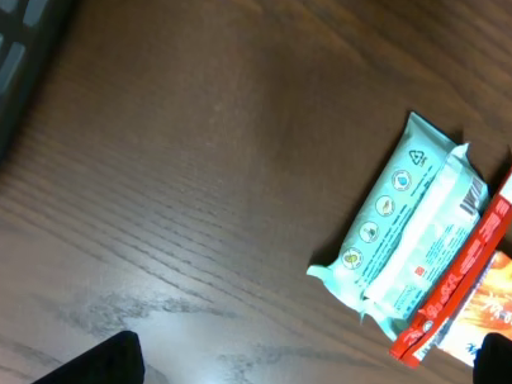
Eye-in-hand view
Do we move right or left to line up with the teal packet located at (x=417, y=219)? right
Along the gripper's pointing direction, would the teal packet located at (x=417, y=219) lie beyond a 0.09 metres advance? yes
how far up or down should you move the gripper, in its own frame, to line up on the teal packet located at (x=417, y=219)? 0.045 metres down
